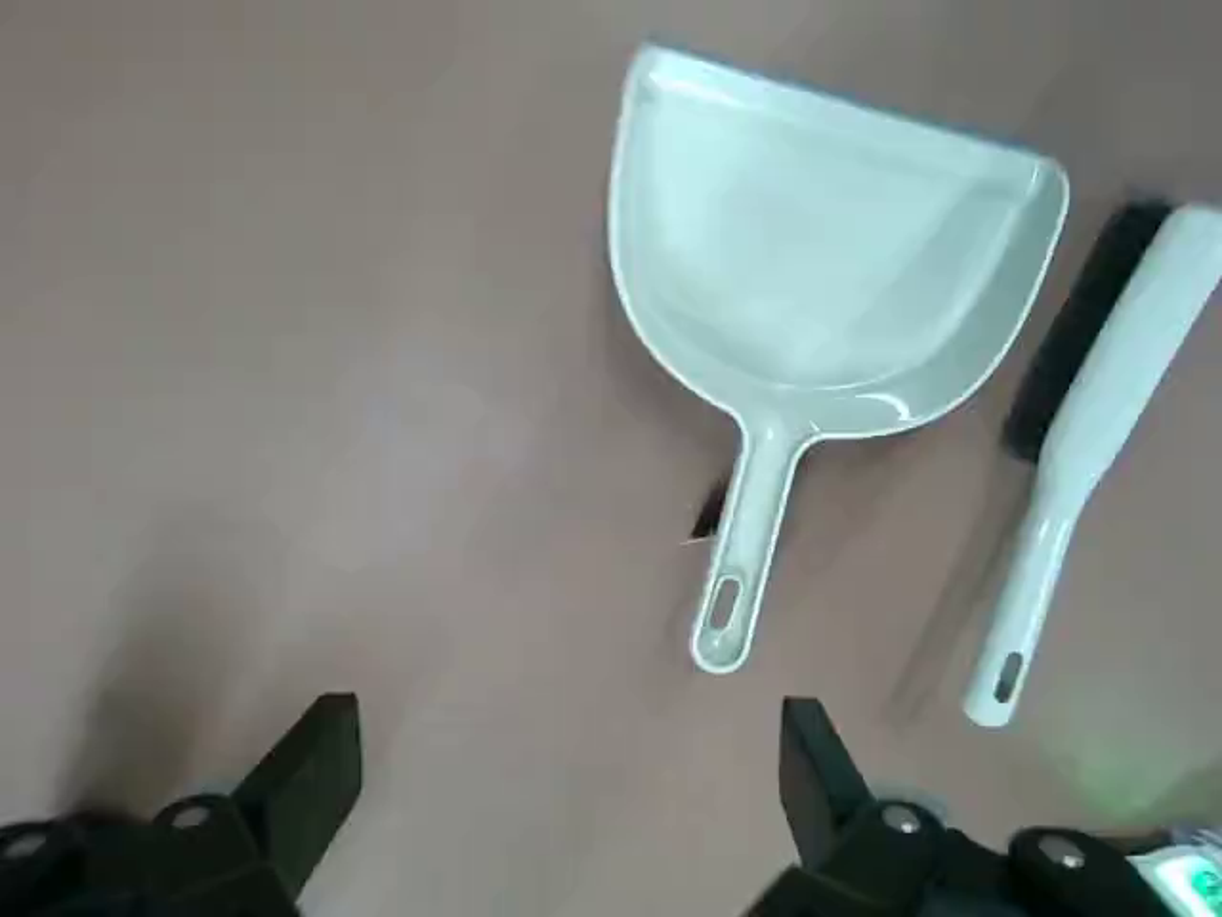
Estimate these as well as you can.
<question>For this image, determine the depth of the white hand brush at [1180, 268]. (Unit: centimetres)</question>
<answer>About 35.1 cm from the camera.</answer>
